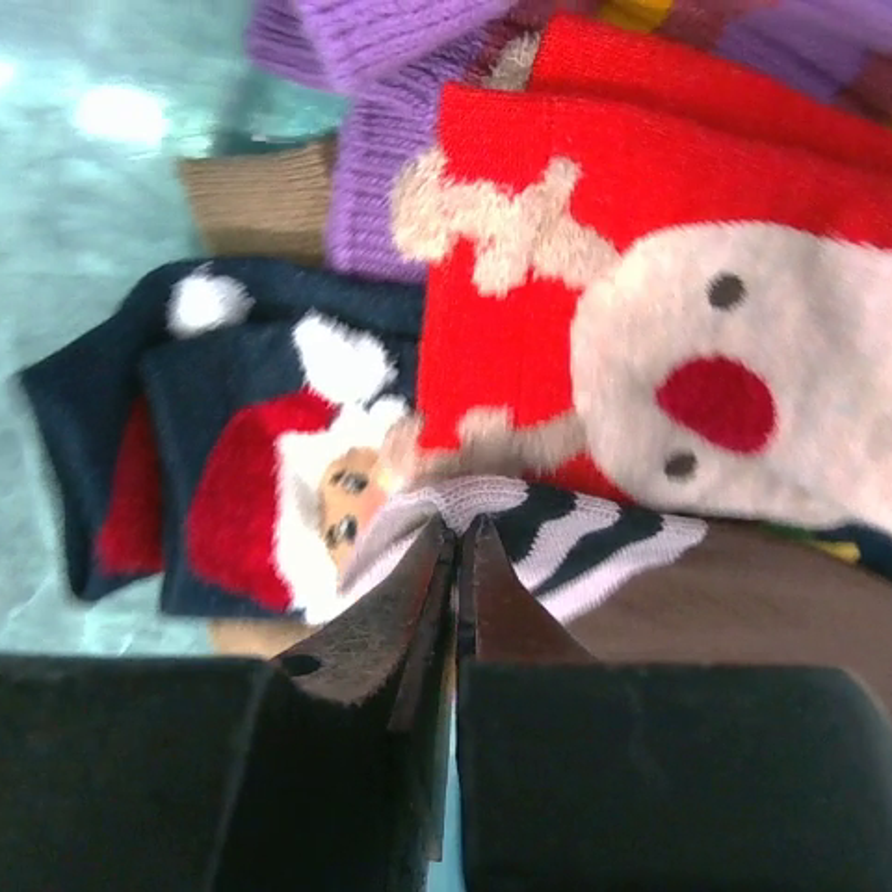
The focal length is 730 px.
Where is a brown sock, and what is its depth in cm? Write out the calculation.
Position in the image: (261, 205)
Opposite edges: (195, 219), (327, 200)
Size in the image = sqrt((327 - 195)^2 + (219 - 200)^2) = 133 px
Real size ≈ 2.6 cm
Distance from the camera = focal length * real size / size in the image = 730 * 2.6 / 133 = 14.3 cm
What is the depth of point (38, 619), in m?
0.237
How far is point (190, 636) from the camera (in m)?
0.238
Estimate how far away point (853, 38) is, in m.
0.110
